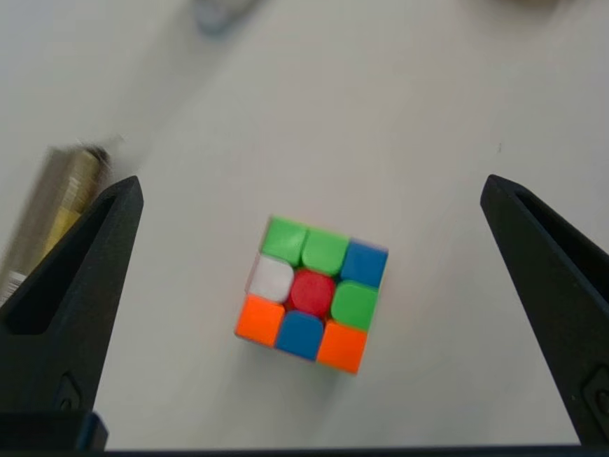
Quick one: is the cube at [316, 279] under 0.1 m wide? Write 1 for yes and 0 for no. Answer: 1
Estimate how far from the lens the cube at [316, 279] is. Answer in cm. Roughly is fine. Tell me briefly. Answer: The depth of the cube at [316, 279] is 20 cm.
